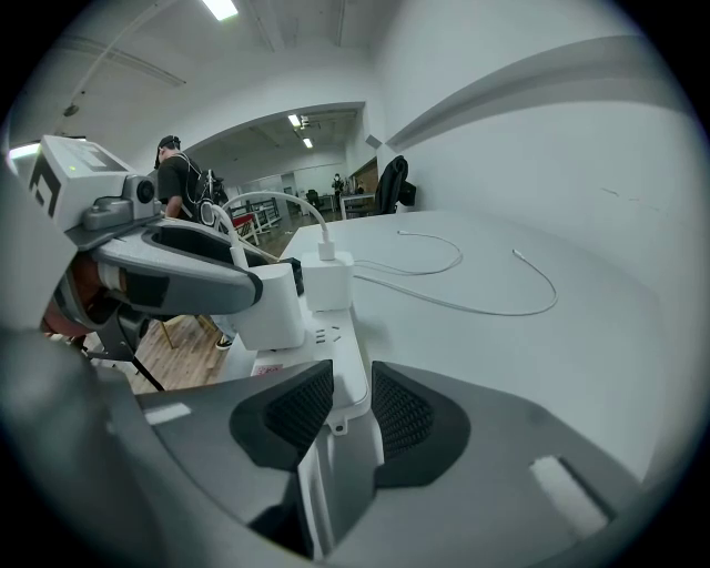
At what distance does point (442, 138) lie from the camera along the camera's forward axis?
1.04 metres

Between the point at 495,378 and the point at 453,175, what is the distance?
4.911ft

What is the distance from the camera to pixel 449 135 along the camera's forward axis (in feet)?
3.13

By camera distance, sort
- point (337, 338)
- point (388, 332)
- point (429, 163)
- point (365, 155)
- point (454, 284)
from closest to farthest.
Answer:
point (337, 338), point (388, 332), point (454, 284), point (429, 163), point (365, 155)

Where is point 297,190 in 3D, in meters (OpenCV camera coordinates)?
(-1.883, -2.948, 4.903)

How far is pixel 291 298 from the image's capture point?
10.8 cm

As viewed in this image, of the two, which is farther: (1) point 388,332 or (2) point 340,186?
(2) point 340,186

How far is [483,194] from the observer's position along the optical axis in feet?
2.81

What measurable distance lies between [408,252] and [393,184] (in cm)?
136.3

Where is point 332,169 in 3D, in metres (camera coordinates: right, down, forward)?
(-0.770, -3.697, 4.911)

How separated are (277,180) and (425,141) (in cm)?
500.9

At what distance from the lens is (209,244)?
0.342ft

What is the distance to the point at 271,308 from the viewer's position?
10.4 centimetres

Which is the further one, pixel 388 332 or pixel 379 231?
pixel 379 231

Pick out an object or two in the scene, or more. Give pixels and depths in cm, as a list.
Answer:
- power strip (338, 355): 11.9 cm

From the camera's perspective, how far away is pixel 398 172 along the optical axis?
134.3 centimetres

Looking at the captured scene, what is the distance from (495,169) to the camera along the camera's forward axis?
696 mm

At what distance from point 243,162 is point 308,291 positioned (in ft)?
21.69
